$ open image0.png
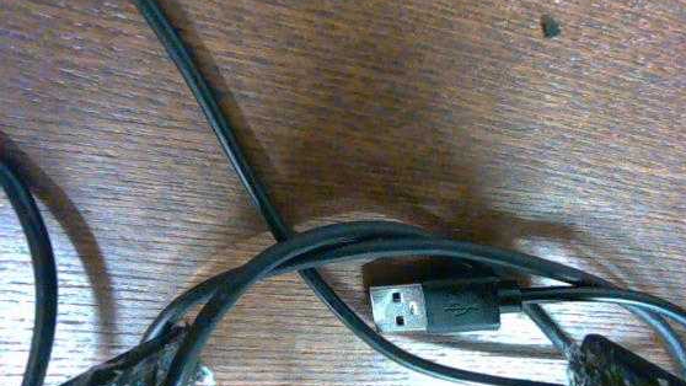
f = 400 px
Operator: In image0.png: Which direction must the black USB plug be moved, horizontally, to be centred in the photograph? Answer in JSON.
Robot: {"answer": "left"}
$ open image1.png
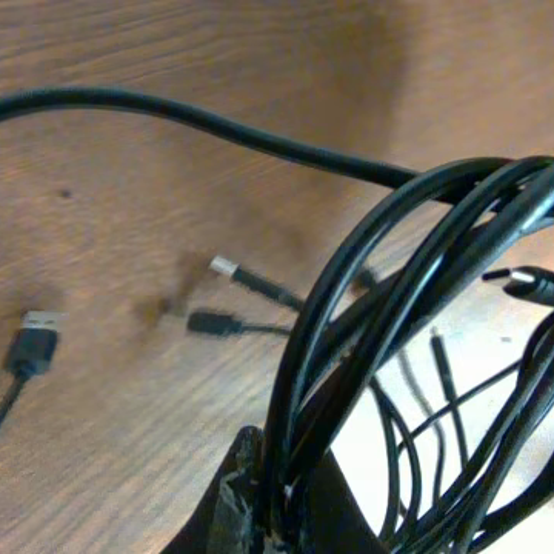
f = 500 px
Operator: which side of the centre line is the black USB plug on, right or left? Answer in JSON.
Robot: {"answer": "left"}
